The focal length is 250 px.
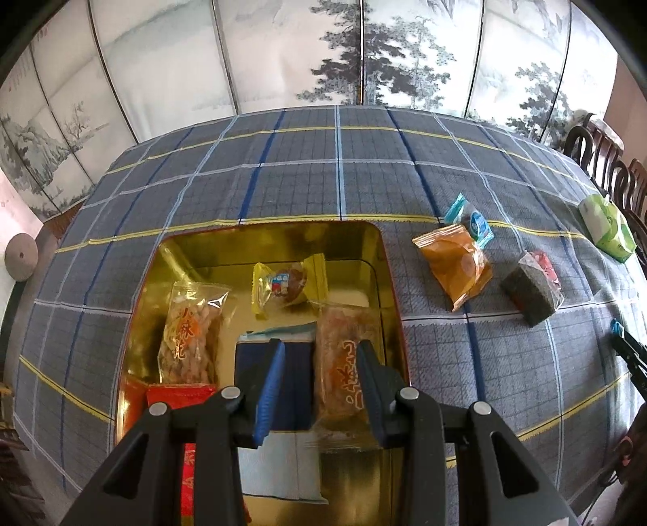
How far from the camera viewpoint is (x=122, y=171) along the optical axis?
37.0 centimetres

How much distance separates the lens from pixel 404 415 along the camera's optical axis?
0.069 m

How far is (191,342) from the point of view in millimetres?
156

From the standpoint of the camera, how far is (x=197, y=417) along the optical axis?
0.066 meters

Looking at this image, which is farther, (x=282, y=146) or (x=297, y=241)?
(x=282, y=146)

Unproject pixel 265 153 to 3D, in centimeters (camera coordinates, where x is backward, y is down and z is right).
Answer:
(-32.0, -18.2, -7.7)

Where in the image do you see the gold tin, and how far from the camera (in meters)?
(372, 251), 0.180 meters

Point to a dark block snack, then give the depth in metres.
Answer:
(530, 291), 0.157 metres

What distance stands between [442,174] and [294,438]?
0.330 m

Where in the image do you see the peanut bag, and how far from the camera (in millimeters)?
(344, 364), 143 millimeters

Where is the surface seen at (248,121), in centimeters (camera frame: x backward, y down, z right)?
(-39.8, -30.5, -13.7)

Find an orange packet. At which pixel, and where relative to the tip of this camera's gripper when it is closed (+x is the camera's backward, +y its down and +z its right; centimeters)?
[457, 263], offset (-4.8, -4.7, 11.3)

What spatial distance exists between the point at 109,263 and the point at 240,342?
0.237m

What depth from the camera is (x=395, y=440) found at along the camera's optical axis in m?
0.063

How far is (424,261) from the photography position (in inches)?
8.19

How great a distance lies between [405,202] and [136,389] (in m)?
0.302

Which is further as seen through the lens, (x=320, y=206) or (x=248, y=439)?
(x=320, y=206)

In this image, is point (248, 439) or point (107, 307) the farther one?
point (107, 307)

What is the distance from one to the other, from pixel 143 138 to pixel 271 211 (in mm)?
1068

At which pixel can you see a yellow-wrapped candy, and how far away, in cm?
[287,283], 17.5 cm

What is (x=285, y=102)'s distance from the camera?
30.73 inches

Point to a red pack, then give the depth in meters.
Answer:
(182, 395), 0.137 meters

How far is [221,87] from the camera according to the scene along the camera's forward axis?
0.694 metres
